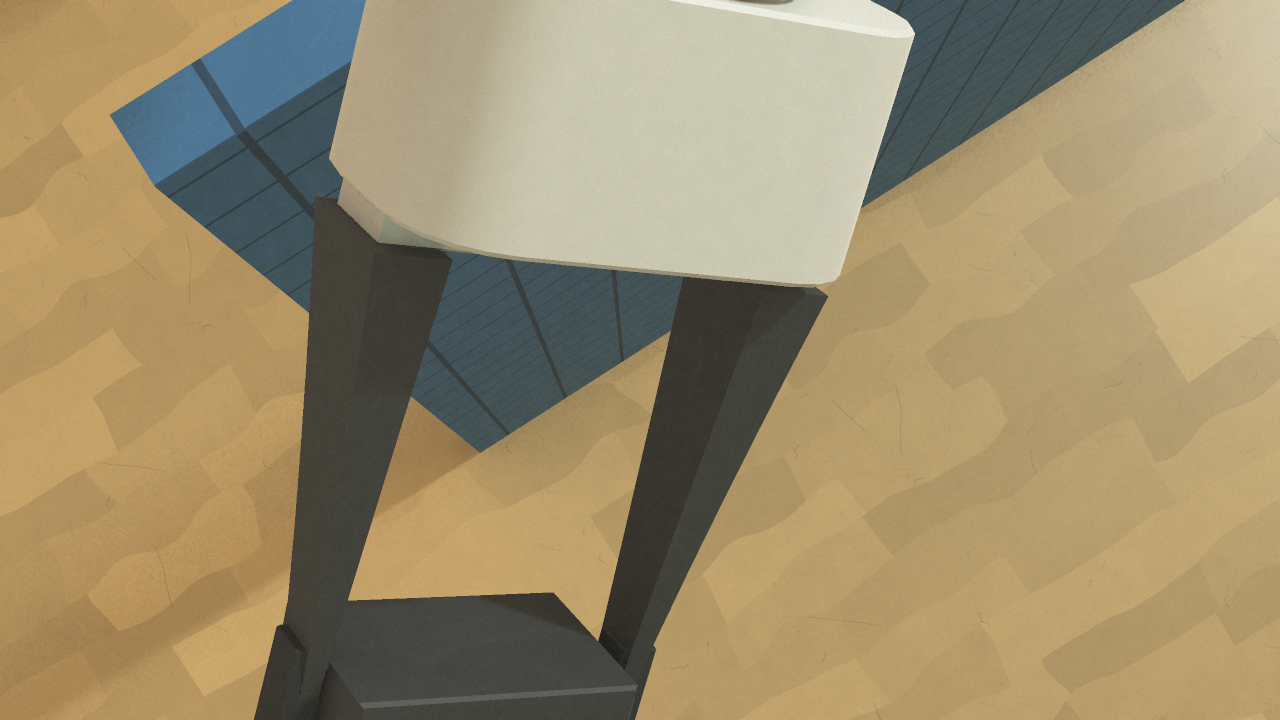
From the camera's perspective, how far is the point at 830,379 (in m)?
1.61

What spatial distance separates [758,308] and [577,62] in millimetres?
80

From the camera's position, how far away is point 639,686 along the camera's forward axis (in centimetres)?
49.7

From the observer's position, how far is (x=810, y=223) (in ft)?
1.44

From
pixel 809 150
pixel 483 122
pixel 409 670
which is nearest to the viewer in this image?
pixel 483 122

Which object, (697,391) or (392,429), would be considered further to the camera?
(697,391)

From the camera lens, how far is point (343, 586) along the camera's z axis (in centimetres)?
44.7

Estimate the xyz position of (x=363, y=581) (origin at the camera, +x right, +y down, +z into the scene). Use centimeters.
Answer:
(-18.8, 15.1, 159.5)

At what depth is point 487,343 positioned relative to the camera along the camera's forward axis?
111.7cm

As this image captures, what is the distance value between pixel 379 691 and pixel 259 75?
16.1 centimetres

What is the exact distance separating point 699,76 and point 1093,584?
123.5cm

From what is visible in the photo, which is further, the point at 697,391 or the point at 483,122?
the point at 697,391

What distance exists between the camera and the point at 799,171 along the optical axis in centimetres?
43.1

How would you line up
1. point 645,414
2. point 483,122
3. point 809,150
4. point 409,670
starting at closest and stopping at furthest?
point 483,122
point 809,150
point 409,670
point 645,414

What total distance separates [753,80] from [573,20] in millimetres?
39

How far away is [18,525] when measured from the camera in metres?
1.60

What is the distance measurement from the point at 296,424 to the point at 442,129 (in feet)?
4.01

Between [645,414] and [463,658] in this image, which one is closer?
[463,658]

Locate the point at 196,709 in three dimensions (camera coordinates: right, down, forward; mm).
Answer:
(-300, 237, 1587)

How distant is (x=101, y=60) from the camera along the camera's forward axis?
163.0cm

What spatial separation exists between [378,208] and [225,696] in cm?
122.2

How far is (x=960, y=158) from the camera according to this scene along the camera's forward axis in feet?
5.32

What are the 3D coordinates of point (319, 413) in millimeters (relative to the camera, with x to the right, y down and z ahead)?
(-60, 10, 441)
